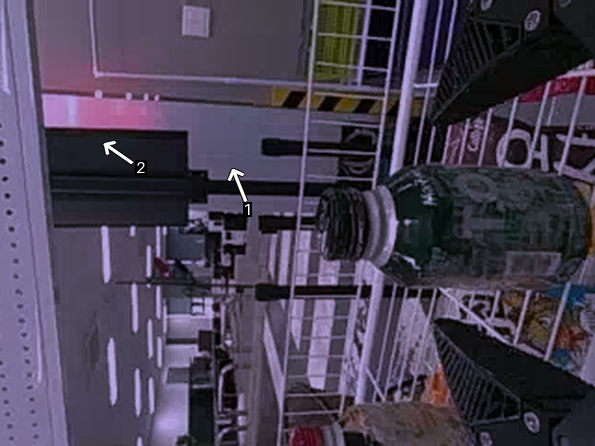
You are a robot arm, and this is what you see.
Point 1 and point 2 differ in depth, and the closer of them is point 2.
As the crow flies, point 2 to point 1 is 2.8 ft.
